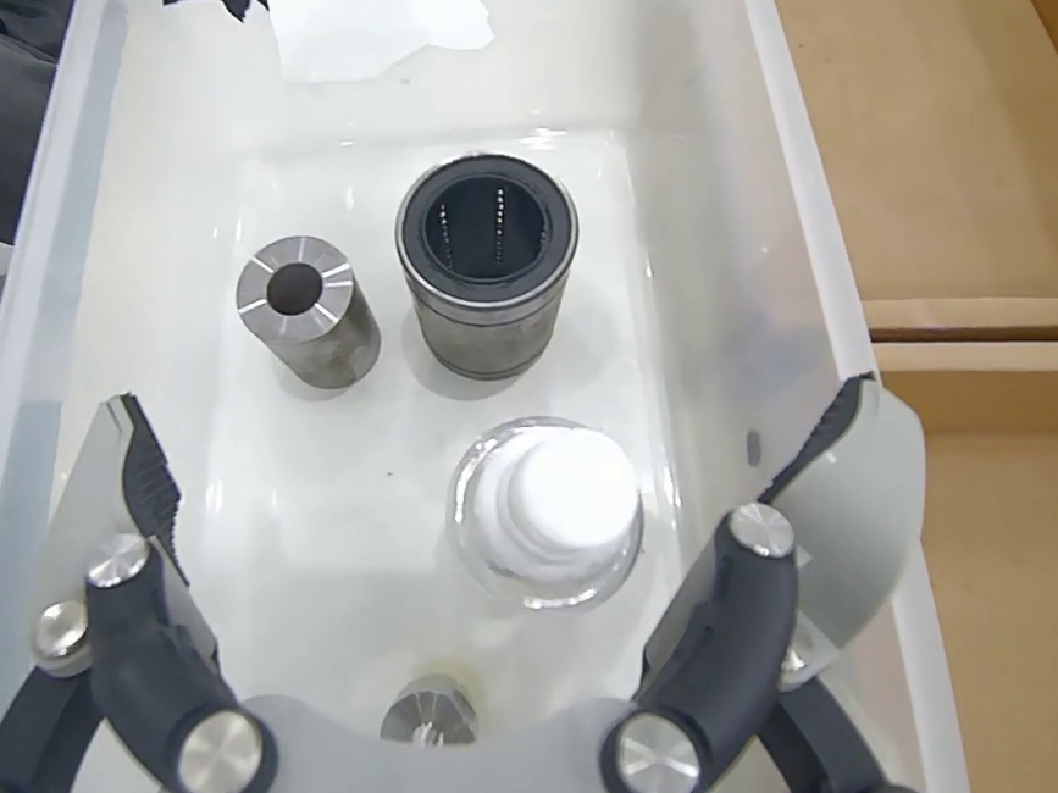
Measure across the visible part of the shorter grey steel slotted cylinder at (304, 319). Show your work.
Actual size ≈ 3.6 cm
Edges: (272, 352), (353, 271)
Size in pixels = √((353 - 272)² + (352 - 271)²) = 115 px
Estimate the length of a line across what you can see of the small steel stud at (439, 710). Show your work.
Actual size ≈ 2.3 cm
Edges: (388, 710), (474, 710)
Size in pixels = 474 - 388 = 86 px
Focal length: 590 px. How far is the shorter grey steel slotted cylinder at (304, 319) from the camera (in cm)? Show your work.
Distance from the camera = focal length · actual size / size in pixels = 590 · 3.6 / 115 = 18.5 cm
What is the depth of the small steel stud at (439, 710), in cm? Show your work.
Distance from the camera = focal length · actual size / size in pixels = 590 · 2.3 / 86 = 15.8 cm
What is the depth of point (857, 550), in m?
0.081
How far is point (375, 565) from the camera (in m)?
0.206
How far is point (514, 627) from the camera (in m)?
0.198
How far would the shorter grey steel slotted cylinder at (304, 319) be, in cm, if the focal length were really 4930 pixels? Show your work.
Distance from the camera = focal length · actual size / size in pixels = 4930 · 3.6 / 115 = 154.3 cm
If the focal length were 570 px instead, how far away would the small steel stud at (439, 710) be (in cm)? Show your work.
Distance from the camera = focal length · actual size / size in pixels = 570 · 2.3 / 86 = 15.2 cm
